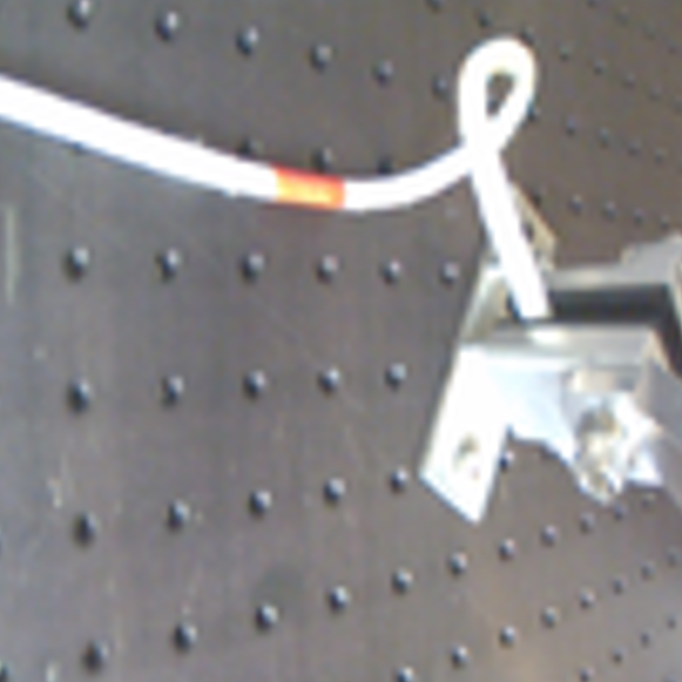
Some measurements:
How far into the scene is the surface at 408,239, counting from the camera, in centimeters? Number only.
22.8
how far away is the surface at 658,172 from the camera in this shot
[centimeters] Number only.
32.2
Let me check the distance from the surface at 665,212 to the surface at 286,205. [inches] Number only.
8.4
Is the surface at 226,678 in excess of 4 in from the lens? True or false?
True
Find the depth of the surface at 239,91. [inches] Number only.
7.7
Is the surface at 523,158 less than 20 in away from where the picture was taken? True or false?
True
